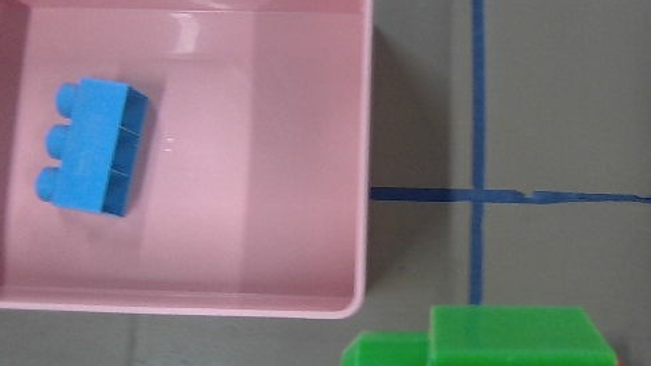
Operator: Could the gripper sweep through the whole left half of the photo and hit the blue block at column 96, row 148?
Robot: yes
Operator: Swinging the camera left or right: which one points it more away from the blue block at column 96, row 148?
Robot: right
